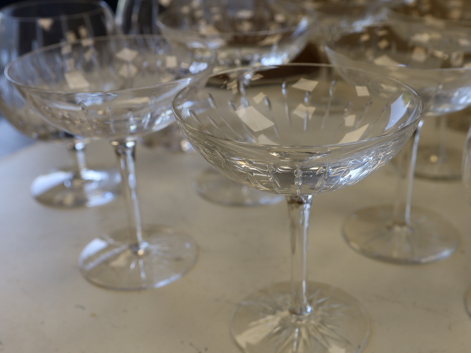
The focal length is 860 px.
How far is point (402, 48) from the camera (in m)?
0.485
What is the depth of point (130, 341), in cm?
39.6
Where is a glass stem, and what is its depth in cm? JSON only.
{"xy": [299, 251], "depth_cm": 39.8}
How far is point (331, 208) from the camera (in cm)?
50.5
